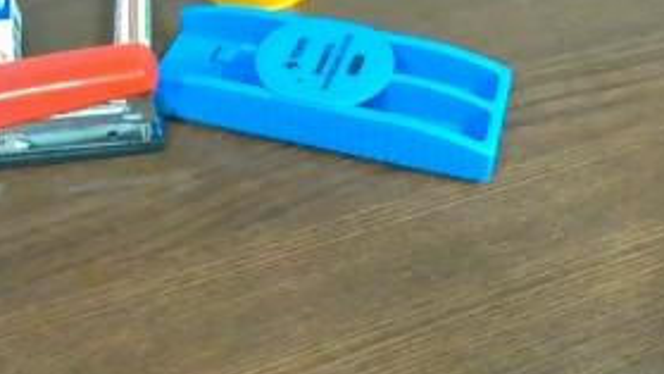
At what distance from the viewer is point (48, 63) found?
286mm

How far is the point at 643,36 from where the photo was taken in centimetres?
35.8

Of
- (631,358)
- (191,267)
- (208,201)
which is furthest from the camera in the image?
(208,201)

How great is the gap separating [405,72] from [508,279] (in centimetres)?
9.1

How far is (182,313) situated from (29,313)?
49 mm

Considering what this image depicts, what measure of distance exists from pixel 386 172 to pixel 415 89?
3.4 cm

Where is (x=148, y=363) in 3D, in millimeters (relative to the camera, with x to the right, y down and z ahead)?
(-57, 56, 251)

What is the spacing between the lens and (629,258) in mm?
273

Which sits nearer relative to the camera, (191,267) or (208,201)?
(191,267)

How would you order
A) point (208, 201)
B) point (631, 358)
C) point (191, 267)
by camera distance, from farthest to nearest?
point (208, 201), point (191, 267), point (631, 358)

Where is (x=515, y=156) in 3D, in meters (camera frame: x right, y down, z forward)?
(0.074, -0.013, 0.307)

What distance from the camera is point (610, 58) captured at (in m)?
0.347

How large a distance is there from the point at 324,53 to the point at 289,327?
108mm

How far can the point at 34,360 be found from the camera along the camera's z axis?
0.827 feet

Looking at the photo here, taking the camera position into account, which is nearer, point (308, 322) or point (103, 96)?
point (308, 322)

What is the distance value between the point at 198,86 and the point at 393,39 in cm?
7.7

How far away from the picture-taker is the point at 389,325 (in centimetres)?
25.8

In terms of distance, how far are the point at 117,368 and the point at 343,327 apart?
7.2cm

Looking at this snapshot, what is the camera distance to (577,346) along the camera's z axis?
25.0 centimetres

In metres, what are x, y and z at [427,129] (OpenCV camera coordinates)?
(0.036, -0.021, 0.285)

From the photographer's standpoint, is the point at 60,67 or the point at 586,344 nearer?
the point at 586,344

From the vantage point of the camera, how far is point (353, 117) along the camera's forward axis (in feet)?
0.949

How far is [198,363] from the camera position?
0.821ft
